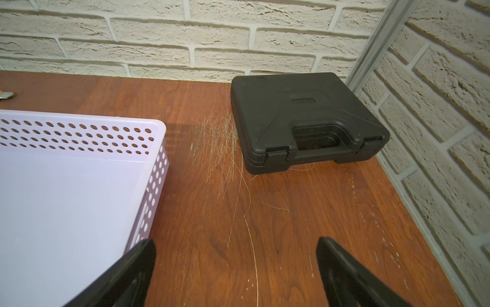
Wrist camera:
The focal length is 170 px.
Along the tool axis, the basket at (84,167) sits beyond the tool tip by 6 in.
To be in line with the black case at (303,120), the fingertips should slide 4 in right.
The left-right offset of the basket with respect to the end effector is 9 in left.
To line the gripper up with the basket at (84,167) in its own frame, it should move 9 in left and 2 in down.
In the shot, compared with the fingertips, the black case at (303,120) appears higher.
